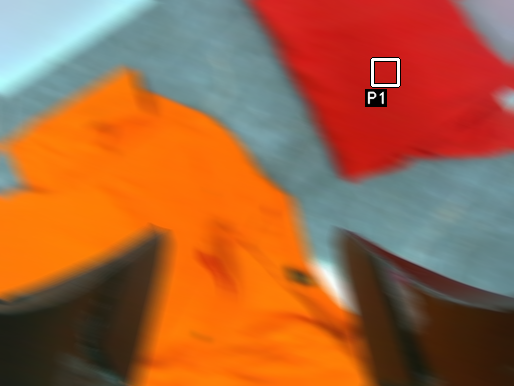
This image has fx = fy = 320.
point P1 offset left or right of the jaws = right by 12.8 centimetres
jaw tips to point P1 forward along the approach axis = 19.8 centimetres
